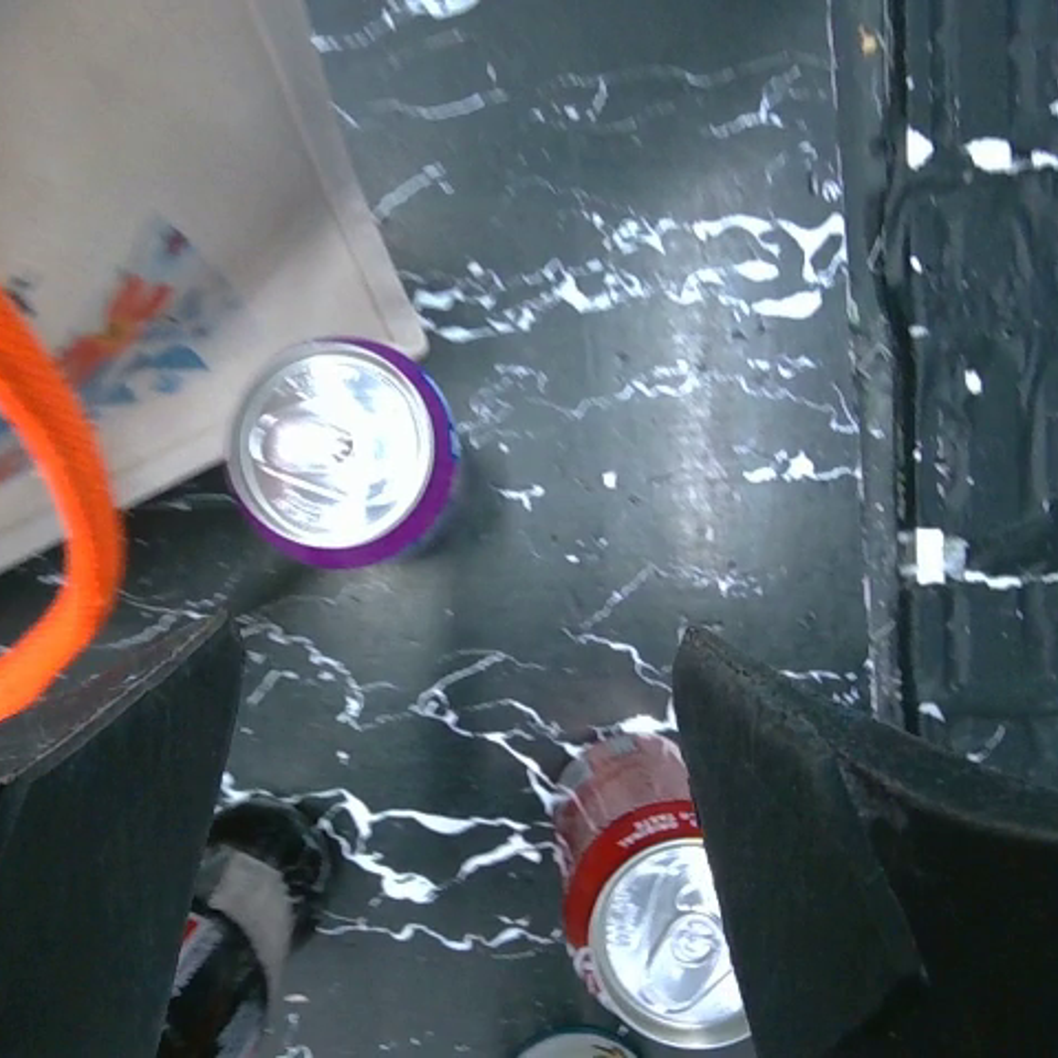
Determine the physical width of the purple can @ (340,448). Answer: 2.5 inches.
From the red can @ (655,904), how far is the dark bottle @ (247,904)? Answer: 4.8 inches.
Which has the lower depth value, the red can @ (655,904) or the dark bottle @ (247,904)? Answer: The red can.
